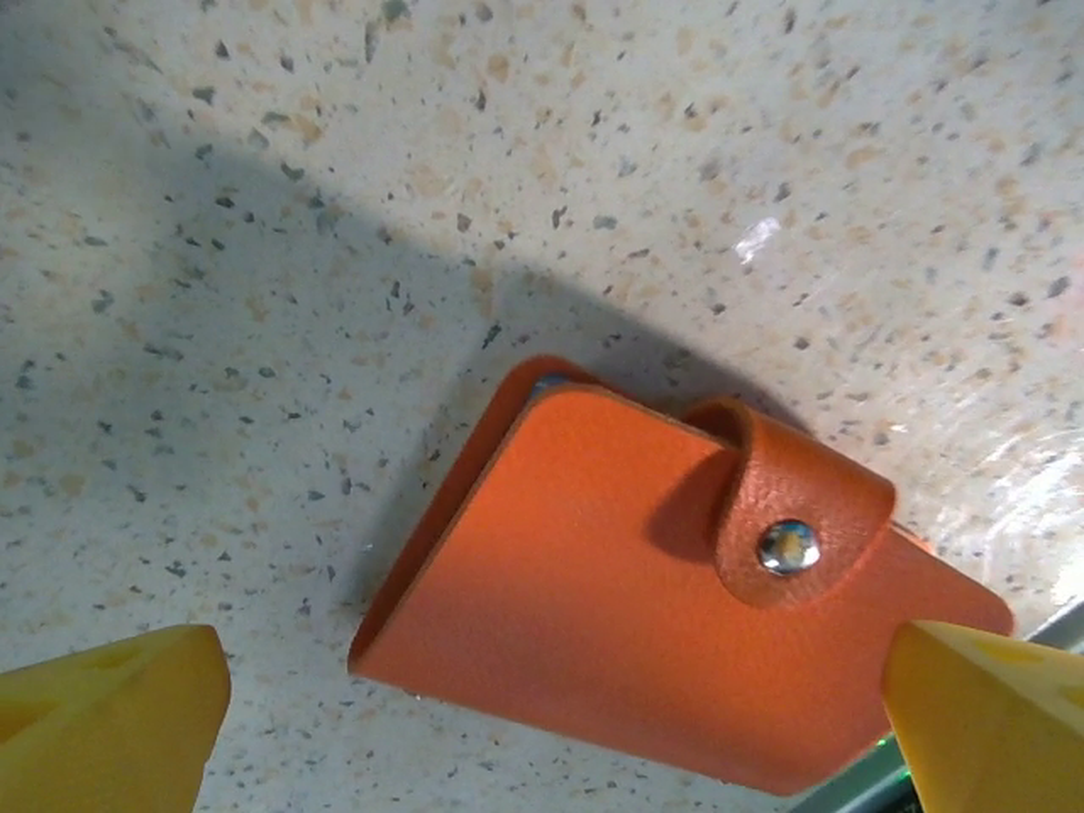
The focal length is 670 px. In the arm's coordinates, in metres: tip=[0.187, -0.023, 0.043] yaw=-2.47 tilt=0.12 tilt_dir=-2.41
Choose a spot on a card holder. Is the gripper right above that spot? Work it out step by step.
Card holder: at (591, 585)
Spot straight below the gripper: (539, 570)
Error right in the image ≈ 0.009 m
Error up in the image ≈ -0.005 m
Image right, in the arm's axes = (cos(yaw), sin(yaw)) = (cos(-2.47), sin(-2.47)) = (-0.783, -0.622)
Image up, in the arm's axes = (-sin(yaw), cos(yaw)) = (0.622, -0.783)
Move = error right × image right + error up × image up = 0.009 × (-0.783, -0.622) + (-0.005) × (0.622, -0.783) = (-0.010, -0.002) m
Target = tip + move = (0.187, -0.023) + (-0.010, -0.002) = (0.177, -0.025) m
Distance to move = √((-0.010)² + (-0.002)²) = 0.010 m
Lined up (within 0.02 m)? 0.010 < 0.02, so yes
